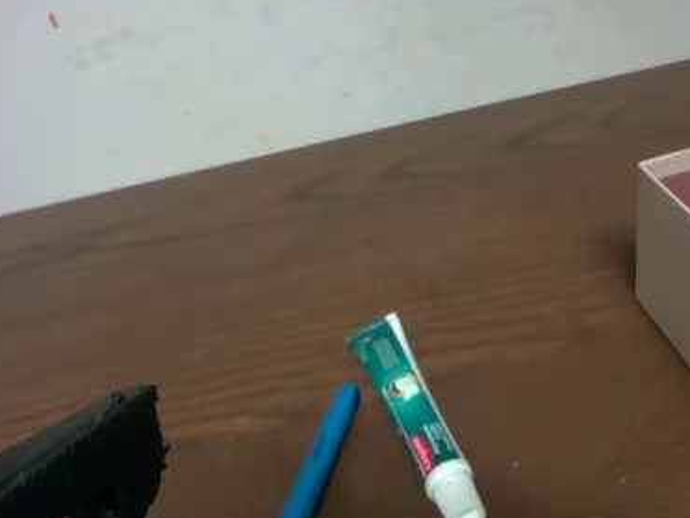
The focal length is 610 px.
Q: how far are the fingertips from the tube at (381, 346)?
I estimate 0.244 m.

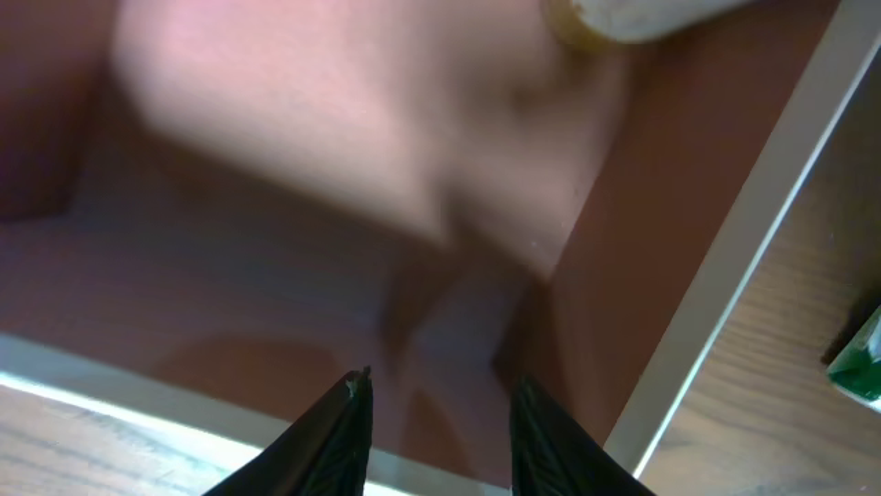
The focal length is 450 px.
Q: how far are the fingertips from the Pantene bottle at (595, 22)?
I estimate 0.127 m.

